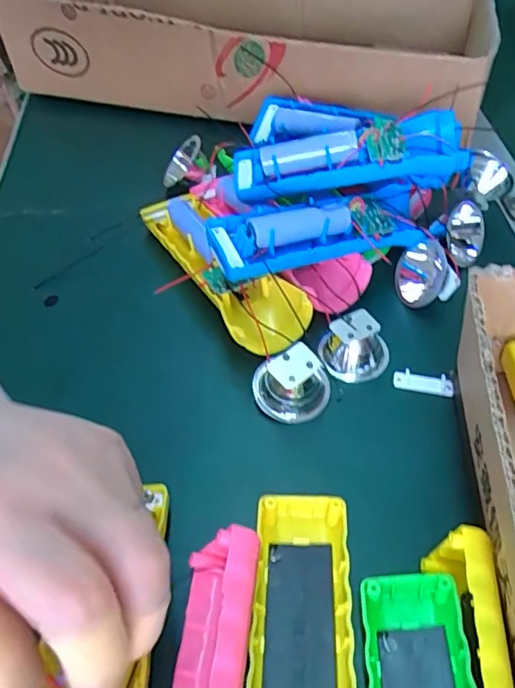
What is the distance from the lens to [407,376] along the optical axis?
1.032 ft

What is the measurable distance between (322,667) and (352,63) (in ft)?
1.404

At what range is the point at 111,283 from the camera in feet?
1.254

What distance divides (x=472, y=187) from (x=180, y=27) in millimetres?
259

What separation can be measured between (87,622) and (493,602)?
146 millimetres

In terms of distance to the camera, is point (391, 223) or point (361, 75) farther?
point (361, 75)

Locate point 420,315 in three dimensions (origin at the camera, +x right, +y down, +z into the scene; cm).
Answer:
(11.5, -1.8, 35.5)

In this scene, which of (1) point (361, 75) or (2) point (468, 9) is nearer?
(1) point (361, 75)

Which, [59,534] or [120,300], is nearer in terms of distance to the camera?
[59,534]

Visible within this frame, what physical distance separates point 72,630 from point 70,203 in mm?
348

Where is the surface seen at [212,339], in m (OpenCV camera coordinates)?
(-0.025, -0.001, 0.355)

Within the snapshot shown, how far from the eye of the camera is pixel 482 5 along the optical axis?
495 mm

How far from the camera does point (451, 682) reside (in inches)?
7.73

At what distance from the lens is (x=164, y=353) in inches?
14.15

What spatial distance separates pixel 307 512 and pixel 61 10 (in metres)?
0.429

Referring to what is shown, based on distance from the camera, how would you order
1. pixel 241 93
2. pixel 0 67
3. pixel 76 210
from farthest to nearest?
1. pixel 0 67
2. pixel 241 93
3. pixel 76 210

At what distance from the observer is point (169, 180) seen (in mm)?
443

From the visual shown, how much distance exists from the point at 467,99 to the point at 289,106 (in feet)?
0.459

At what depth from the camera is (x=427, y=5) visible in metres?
0.537

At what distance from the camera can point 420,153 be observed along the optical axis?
34.5cm

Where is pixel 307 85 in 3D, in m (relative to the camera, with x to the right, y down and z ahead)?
(0.049, -0.224, 0.491)

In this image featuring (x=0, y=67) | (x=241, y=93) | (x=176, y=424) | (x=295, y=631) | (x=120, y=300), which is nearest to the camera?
(x=295, y=631)

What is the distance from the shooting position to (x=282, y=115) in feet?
1.372
